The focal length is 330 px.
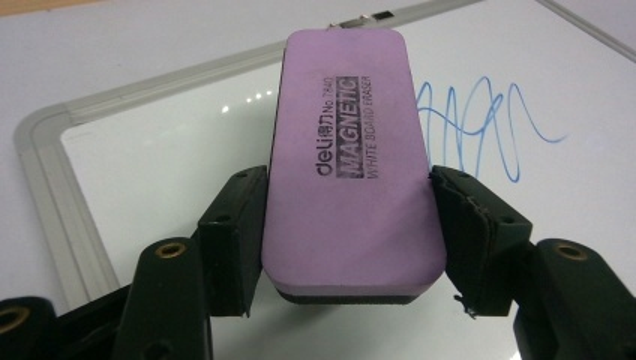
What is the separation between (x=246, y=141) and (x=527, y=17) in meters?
0.30

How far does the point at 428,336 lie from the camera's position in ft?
0.45

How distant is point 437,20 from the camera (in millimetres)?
276

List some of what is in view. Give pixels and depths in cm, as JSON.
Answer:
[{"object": "scribble", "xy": [486, 125], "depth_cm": 21.4}, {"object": "eraser", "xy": [348, 161], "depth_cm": 9.2}]

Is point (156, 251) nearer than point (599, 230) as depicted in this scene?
Yes

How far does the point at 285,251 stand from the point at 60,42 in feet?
0.77

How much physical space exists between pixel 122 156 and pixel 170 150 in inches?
0.88

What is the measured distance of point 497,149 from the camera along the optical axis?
8.00 inches

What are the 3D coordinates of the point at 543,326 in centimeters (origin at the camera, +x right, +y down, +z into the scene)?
(4.3, 2.8, 6.1)

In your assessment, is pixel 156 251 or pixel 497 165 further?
pixel 497 165

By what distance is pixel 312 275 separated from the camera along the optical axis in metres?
0.08

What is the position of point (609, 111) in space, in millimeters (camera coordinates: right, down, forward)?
(220, -52, 244)

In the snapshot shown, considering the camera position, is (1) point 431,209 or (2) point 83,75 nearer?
(1) point 431,209

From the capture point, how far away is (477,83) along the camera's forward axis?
237mm

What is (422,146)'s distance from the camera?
9.5 centimetres

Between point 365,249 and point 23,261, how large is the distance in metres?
0.15

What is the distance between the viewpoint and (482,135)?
20.8 centimetres

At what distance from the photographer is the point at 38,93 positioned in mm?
186
